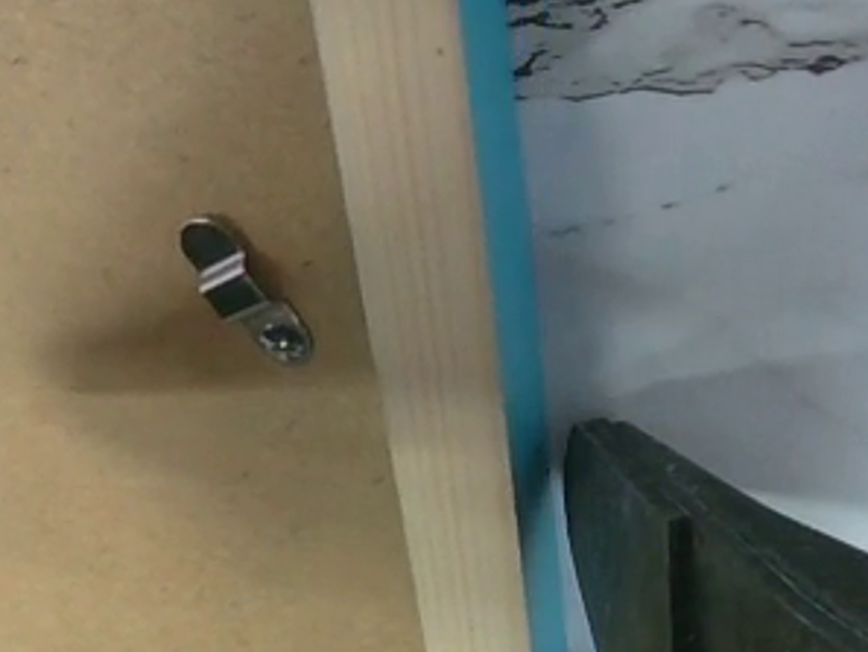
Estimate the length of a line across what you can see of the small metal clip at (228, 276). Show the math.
Physical size: about 2.4 cm
Endpoints: (188, 222), (293, 363)
Size in pixels = sqrt((293 - 188)^2 + (363 - 222)^2) = 176 px
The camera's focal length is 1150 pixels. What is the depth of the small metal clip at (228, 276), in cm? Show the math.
Distance = focal length * physical size / size in pixels = 1150 * 2.4 / 176 = 15.7 cm
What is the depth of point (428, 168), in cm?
11.8
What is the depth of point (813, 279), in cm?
13.0
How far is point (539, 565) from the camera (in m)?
0.149
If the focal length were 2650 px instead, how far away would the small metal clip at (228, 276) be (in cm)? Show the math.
Distance = focal length * physical size / size in pixels = 2650 * 2.4 / 176 = 36.1 cm
